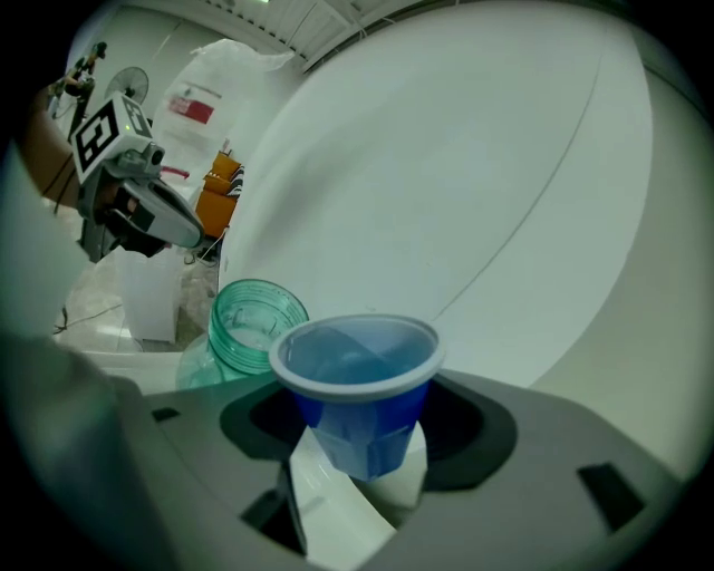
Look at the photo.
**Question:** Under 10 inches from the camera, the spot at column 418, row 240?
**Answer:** Yes

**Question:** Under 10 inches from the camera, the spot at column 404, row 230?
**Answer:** Yes

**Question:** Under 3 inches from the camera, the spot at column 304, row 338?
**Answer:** No

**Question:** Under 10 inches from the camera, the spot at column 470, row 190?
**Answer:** Yes

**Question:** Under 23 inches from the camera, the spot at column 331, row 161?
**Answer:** Yes

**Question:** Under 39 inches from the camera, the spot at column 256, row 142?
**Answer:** No

